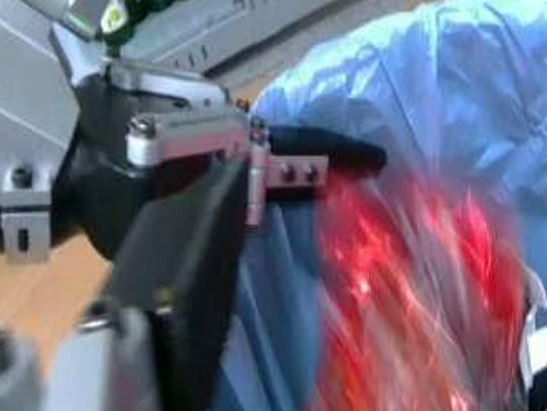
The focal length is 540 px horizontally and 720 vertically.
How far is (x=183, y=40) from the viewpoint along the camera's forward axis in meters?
1.11

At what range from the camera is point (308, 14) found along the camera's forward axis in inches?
47.91

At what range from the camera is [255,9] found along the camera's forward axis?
3.691ft

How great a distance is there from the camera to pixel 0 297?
92.4cm

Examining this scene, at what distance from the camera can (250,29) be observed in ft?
3.73

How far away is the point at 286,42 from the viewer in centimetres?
117.9
